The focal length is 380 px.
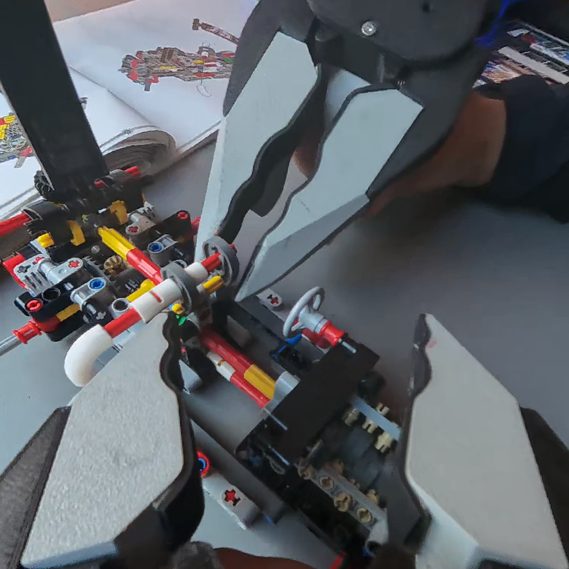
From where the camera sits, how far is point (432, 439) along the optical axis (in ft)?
0.243

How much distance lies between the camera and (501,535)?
0.180 feet

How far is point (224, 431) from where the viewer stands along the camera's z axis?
0.535 feet

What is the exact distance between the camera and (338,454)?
0.126m

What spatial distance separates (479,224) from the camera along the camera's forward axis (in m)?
0.274

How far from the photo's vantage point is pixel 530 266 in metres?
0.252

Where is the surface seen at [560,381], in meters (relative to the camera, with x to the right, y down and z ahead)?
(0.152, 0.055, 0.197)

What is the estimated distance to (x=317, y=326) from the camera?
147 mm

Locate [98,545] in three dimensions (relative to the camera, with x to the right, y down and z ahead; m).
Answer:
(-0.030, 0.042, 0.056)

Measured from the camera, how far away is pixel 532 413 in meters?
0.081

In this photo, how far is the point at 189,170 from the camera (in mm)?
276

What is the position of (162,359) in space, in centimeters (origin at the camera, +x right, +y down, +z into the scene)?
(-3.3, 2.2, 10.2)
